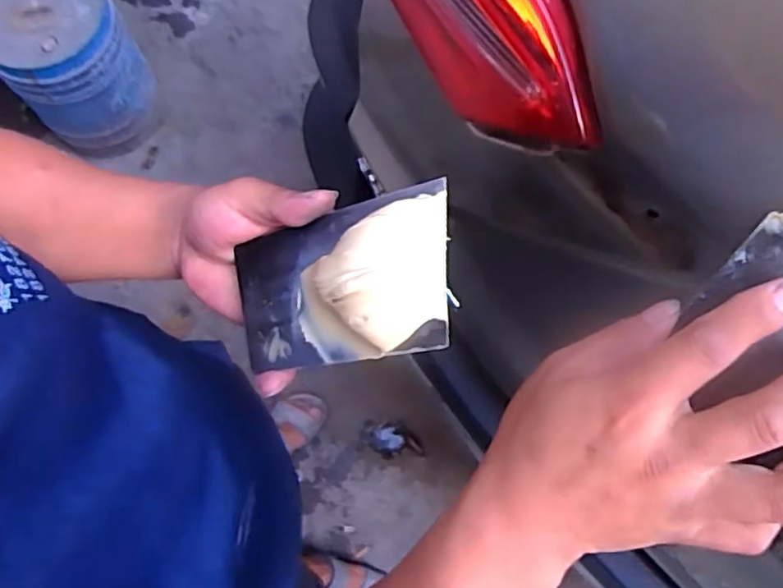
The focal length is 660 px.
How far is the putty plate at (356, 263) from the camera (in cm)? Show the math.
Edge pixels: (239, 290), (447, 261)
Physical span ≈ 10.2 cm
Span in pixels = √((447 − 239)² + (290 − 261)²) = 210 px
Distance from the camera = focal length × physical span / span in pixels = 660 × 10.2 / 210 = 32.1 cm
